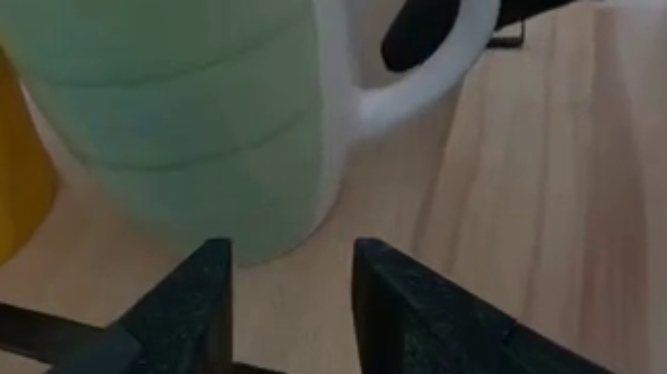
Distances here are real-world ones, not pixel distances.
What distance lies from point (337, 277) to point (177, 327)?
0.366 feet

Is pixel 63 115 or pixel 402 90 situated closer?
pixel 63 115

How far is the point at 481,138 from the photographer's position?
1.406 feet

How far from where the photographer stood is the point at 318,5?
0.478ft

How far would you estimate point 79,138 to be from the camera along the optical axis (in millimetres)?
158

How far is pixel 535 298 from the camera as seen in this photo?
34.1 cm

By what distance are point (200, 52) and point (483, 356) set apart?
0.09 m

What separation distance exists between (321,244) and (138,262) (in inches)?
2.17

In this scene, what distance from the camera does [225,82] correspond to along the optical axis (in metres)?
0.15

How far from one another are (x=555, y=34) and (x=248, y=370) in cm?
43.0

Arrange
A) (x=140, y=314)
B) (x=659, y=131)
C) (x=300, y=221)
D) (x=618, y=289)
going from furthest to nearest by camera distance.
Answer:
1. (x=659, y=131)
2. (x=618, y=289)
3. (x=300, y=221)
4. (x=140, y=314)

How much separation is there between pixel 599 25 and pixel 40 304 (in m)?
0.43

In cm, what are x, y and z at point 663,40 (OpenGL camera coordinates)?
(21.5, 9.7, -47.0)

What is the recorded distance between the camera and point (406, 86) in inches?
7.03

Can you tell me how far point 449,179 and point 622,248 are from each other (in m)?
0.10

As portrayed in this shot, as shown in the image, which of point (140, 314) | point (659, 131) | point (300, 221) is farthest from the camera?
point (659, 131)

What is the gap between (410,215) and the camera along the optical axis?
0.638ft

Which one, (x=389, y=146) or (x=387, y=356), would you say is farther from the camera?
(x=389, y=146)

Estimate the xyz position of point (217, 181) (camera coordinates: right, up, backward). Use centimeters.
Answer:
(-2.9, 0.1, -16.6)

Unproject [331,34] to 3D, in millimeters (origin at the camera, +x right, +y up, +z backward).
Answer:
(-1, 35, -154)

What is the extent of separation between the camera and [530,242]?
0.37 meters

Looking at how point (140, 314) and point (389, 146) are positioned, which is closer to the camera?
point (140, 314)

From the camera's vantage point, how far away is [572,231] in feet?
1.20
